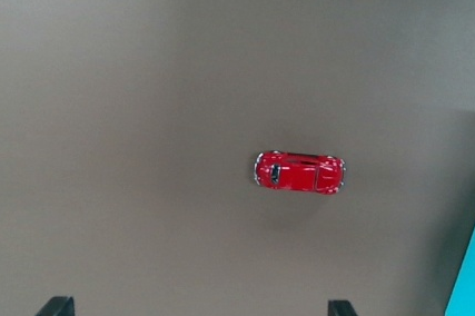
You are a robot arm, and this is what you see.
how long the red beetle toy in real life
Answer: 10.8 cm
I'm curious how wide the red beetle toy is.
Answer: 4.5 cm
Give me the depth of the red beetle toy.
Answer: 51.7 cm
